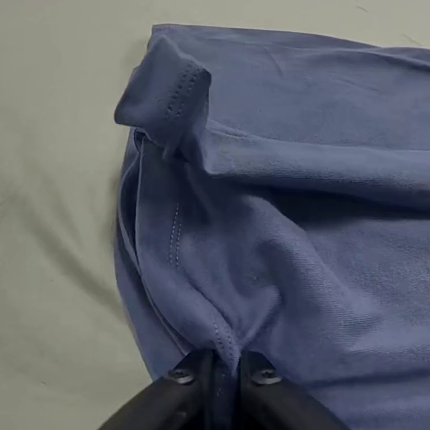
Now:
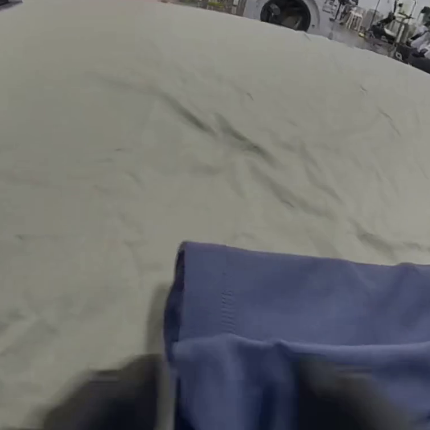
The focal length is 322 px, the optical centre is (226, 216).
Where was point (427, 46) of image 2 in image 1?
out of view
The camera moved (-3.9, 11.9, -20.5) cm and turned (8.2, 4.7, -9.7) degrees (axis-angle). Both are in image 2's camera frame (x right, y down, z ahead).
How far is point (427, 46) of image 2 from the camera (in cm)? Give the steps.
Same point in image 1: out of view, so can't triangulate
Estimated depth ≈ 413.8 cm
